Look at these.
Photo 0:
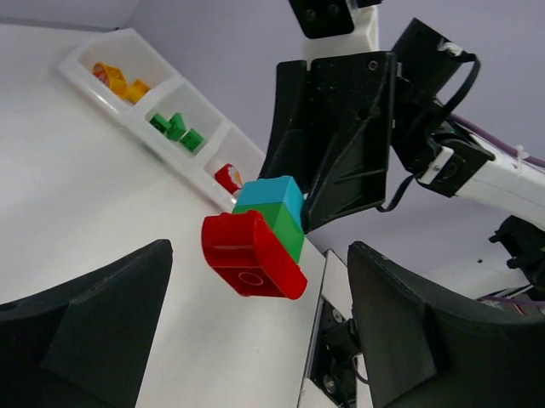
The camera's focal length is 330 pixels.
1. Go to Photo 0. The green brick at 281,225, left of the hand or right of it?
right
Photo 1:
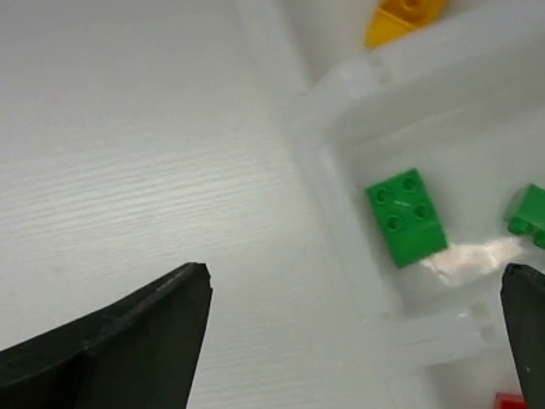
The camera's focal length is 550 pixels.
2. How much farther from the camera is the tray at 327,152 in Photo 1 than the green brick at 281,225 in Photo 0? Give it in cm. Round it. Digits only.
12
